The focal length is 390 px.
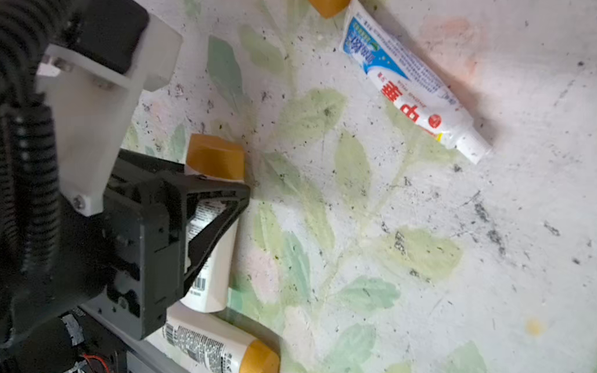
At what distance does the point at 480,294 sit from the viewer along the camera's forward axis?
7.63 inches

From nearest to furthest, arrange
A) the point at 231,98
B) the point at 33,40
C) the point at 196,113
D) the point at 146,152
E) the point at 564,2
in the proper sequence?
the point at 33,40, the point at 564,2, the point at 231,98, the point at 196,113, the point at 146,152

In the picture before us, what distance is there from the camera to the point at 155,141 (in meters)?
0.365

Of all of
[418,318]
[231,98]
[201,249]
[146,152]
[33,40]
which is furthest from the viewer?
[146,152]

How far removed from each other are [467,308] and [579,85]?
120 mm

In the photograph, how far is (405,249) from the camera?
0.721 feet

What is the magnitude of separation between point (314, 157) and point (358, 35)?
0.080m

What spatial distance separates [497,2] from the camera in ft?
0.533

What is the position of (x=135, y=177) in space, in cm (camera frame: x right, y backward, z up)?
(-8.0, -22.3, 0.5)

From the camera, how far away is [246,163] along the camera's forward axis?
0.296 metres

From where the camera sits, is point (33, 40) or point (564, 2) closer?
point (33, 40)

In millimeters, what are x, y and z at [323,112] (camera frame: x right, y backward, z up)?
(17, -241, 43)

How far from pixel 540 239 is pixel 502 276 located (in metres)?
0.027

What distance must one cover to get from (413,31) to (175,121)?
0.217 meters

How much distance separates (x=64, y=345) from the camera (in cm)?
50.1

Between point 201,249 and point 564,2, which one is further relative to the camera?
point 201,249

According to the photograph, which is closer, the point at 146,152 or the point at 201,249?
the point at 201,249

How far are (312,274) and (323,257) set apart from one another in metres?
0.017

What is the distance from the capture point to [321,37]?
0.232 meters

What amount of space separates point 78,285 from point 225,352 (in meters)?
0.141

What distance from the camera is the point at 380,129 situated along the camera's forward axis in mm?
216

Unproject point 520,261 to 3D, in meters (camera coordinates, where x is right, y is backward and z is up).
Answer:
(0.110, -0.177, -0.035)

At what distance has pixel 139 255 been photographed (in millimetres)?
202
